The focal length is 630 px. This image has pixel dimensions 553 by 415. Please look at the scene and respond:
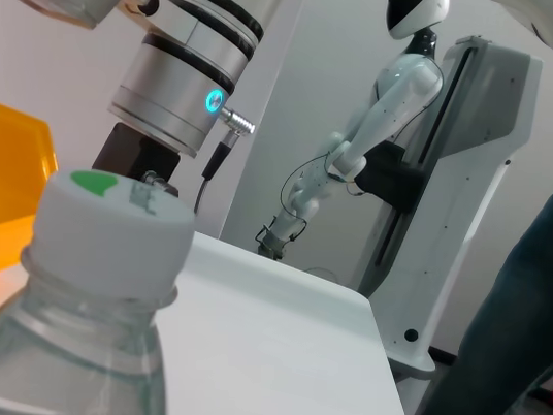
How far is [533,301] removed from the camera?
1265 millimetres

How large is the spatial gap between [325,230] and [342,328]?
194.0cm

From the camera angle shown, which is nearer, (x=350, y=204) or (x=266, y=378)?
(x=266, y=378)

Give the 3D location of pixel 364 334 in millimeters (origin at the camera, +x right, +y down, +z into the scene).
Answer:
(90, 131, 646)

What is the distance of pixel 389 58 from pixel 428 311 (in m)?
1.046

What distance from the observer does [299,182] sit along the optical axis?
207.9cm

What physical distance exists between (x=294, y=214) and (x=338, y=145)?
26.4 centimetres

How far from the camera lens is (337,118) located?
2.606 meters

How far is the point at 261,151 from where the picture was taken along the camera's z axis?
2.644 meters

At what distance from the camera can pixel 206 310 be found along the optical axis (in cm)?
55.6

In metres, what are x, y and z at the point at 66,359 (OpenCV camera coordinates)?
(-0.042, 0.031, 0.126)

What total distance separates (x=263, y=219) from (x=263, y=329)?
2.141 metres

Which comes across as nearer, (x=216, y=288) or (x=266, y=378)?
(x=266, y=378)

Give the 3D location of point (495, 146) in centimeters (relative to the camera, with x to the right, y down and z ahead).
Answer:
(66.8, -18.7, 196.3)

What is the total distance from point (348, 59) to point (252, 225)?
31.22 inches

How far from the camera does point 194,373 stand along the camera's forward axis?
0.442 meters

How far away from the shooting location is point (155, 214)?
4.88 inches

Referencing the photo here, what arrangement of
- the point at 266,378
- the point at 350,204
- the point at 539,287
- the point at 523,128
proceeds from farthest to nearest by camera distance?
the point at 350,204 → the point at 523,128 → the point at 539,287 → the point at 266,378

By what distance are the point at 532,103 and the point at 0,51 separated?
158.4 centimetres

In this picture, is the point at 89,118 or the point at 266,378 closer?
the point at 266,378

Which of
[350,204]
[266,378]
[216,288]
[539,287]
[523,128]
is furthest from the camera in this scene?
[350,204]

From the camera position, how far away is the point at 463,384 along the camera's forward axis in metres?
1.366

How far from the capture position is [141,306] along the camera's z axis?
0.127 m
